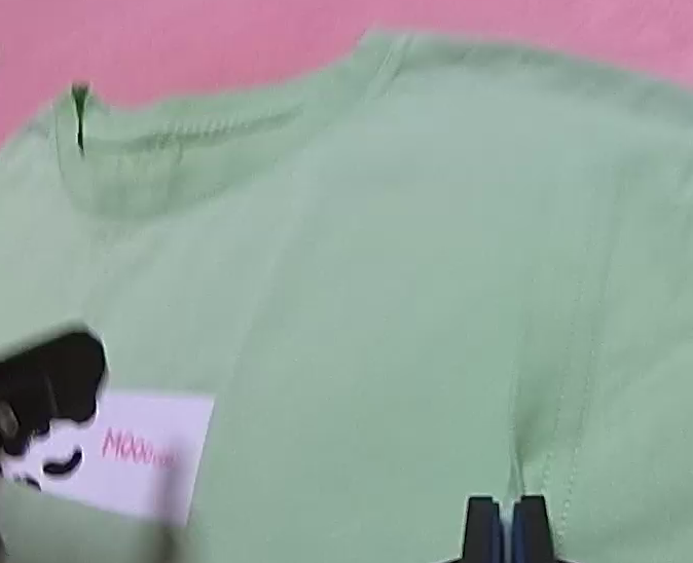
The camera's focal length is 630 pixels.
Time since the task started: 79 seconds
Query: Is the shirt @ (500,257) nearer than 90 mm to the camera or not?
Result: no
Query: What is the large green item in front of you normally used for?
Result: Wearing on the upper body
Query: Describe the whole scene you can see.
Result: A pale green T-shirt is spread out on a pink surface, with its neckline towards the top left. At the lower left there is a white card with pink lettering, partly hidden by a blurry black and white shape. Two dark gripper tips show at the bottom edge.
Query: Which is the more faraway one, pixel (643,484) or pixel (480,217)?
Result: pixel (480,217)
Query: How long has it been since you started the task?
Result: It has been 79 seconds since I started the task.
Query: Depth to pixel (115,2), please.
Result: 454 mm
Query: Tell me how far into the scene pixel (197,508) sits, measured from the camera.
Result: 160 mm
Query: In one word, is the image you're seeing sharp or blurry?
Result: Blurry
